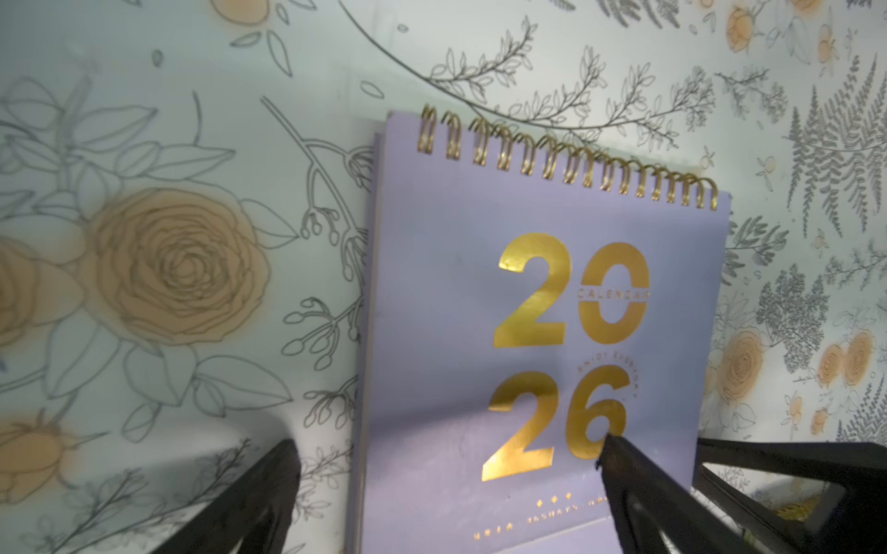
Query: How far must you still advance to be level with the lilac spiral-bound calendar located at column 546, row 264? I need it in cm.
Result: That'd be 4.7cm.
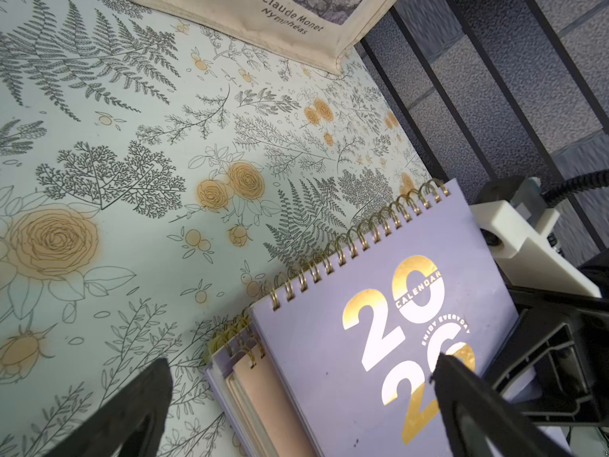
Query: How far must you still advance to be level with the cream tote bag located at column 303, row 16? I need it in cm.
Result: That'd be 35.8cm.
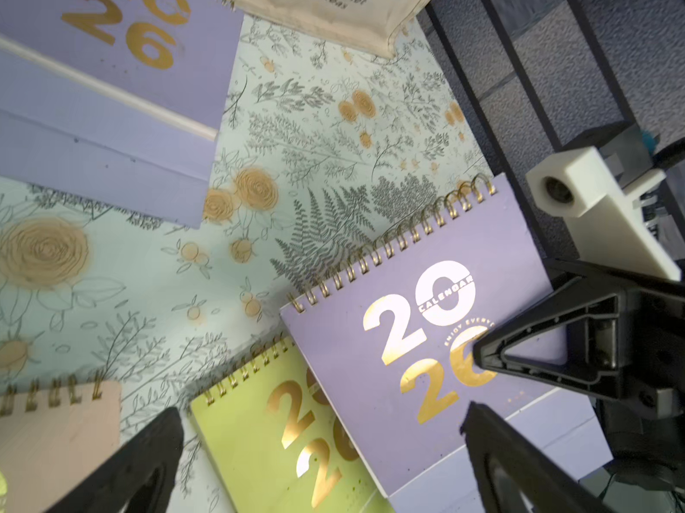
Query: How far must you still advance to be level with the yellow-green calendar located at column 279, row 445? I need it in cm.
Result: That'd be 6.0cm.
